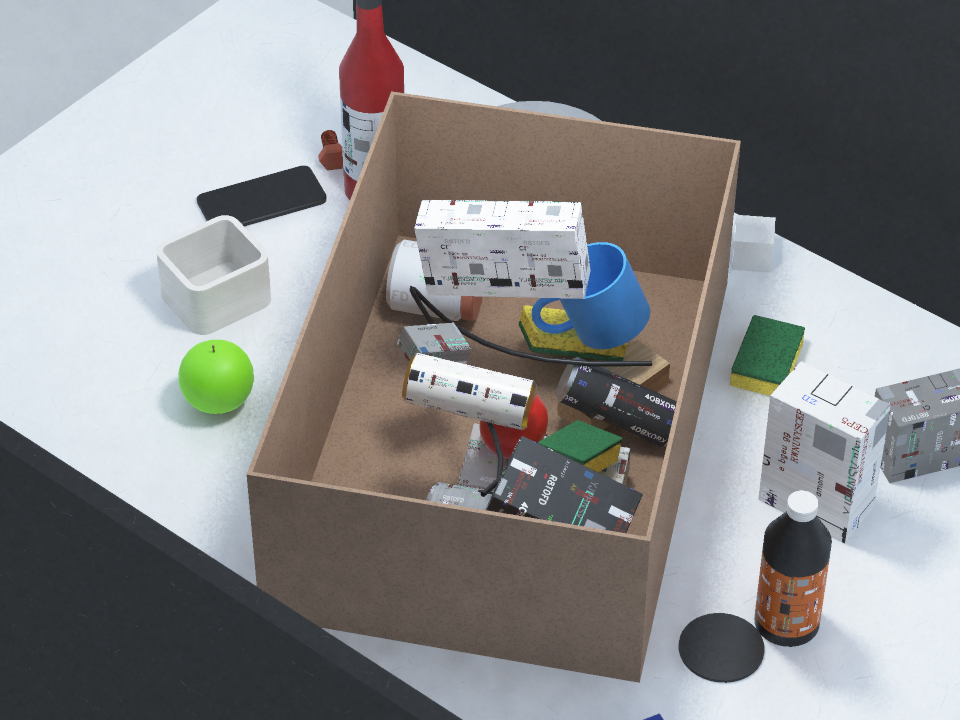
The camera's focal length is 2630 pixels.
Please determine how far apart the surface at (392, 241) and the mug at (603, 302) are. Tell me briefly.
About 0.37 metres apart.
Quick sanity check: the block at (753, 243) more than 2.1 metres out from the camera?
Yes
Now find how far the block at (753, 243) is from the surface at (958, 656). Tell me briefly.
Around 0.60 metres.
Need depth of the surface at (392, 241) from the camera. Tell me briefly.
I'd estimate 3.10 metres.
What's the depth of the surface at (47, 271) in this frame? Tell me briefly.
Its depth is about 3.09 metres.
